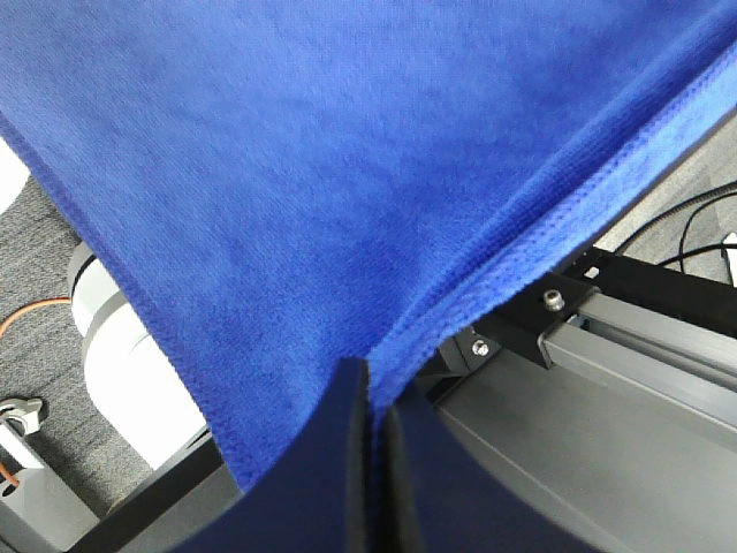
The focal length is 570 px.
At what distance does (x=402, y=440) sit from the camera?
84mm

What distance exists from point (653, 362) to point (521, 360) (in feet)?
0.55

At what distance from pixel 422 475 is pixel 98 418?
1.03m

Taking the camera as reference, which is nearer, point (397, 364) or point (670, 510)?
point (397, 364)

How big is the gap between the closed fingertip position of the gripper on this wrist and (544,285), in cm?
20.5

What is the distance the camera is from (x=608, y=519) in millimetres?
301

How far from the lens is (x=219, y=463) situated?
0.999 feet

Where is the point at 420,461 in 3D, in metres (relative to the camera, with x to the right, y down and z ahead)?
(0.008, 0.029, 0.079)

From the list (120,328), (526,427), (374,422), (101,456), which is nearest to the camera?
(374,422)

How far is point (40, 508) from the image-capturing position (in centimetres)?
80.9

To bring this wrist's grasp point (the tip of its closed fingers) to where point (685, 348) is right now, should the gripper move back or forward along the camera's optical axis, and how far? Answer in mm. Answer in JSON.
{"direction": "forward", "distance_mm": 133}

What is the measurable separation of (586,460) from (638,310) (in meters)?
0.11

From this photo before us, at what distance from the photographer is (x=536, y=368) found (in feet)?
1.33

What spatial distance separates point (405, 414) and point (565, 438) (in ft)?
0.97

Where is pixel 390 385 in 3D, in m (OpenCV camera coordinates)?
(0.004, 0.024, 0.101)

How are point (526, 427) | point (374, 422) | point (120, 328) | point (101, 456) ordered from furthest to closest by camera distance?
point (101, 456)
point (120, 328)
point (526, 427)
point (374, 422)

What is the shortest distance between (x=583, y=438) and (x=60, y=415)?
0.87 m

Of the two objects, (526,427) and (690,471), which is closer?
(690,471)

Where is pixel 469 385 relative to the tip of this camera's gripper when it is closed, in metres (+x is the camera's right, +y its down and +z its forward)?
(0.074, 0.065, 0.289)

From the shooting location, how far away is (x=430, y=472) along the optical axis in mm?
76

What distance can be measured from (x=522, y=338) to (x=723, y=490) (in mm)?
132

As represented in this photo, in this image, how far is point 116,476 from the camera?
99.4cm

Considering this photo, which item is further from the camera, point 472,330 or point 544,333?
point 472,330

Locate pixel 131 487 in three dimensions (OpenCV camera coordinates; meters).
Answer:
(-0.414, 0.417, 1.012)

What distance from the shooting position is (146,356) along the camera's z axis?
0.45 m

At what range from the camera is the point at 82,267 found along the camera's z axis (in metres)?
0.62

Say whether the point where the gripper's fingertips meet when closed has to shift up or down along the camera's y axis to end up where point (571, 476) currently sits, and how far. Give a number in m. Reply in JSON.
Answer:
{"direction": "down", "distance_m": 0.097}
